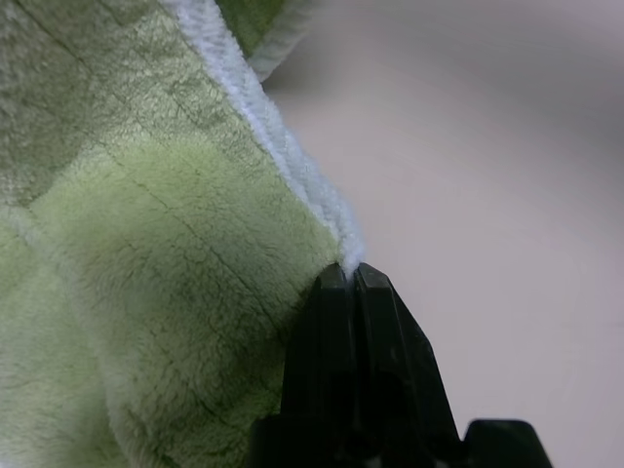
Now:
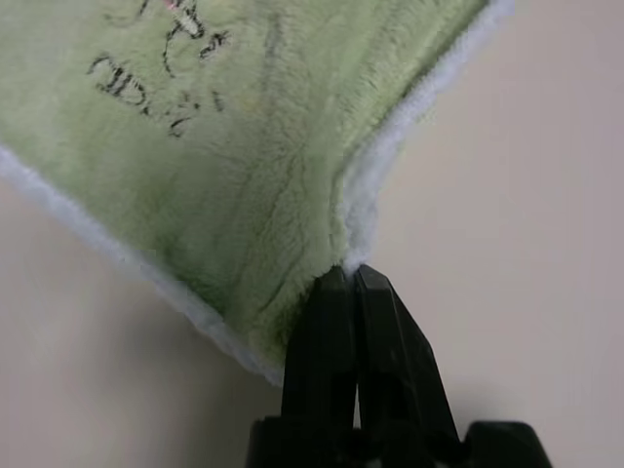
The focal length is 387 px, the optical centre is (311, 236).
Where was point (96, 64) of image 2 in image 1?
out of view
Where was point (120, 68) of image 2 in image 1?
out of view
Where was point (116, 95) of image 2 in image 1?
out of view
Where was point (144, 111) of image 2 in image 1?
out of view
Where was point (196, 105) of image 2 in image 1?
out of view
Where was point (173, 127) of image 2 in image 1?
out of view
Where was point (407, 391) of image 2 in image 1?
on the gripper
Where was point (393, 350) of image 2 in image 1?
on the gripper
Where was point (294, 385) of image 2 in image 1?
on the gripper
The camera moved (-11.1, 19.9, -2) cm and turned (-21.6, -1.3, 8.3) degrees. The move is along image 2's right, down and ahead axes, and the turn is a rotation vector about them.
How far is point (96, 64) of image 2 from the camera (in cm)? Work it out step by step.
Match in image 1: out of view, so can't triangulate
Estimated depth ≈ 12.8 cm
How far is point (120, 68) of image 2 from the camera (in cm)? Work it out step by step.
Match in image 1: out of view, so can't triangulate
Estimated depth ≈ 12.8 cm
